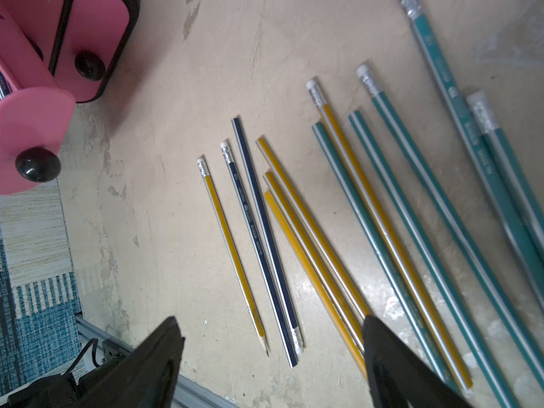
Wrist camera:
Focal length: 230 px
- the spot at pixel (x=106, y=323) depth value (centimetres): 47.6
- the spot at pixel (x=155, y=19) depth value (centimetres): 25.4
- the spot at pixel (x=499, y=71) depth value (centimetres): 10.6
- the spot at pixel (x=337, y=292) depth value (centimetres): 16.2
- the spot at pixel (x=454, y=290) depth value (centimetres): 12.4
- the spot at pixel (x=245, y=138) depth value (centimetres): 19.8
